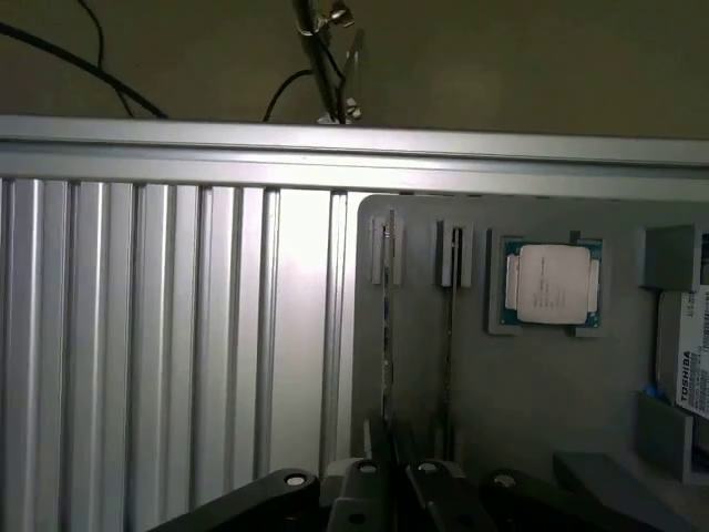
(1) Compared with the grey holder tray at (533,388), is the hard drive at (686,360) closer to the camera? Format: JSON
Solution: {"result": true}
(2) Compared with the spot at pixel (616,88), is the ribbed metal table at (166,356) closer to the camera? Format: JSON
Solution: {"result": true}
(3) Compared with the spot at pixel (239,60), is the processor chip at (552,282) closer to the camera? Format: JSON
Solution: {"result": true}
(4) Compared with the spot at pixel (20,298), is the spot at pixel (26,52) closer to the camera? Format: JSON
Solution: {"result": false}
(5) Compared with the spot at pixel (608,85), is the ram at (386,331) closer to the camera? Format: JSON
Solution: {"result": true}
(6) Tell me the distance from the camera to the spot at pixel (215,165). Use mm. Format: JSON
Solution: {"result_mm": 257}
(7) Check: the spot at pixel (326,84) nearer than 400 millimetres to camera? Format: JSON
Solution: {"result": false}
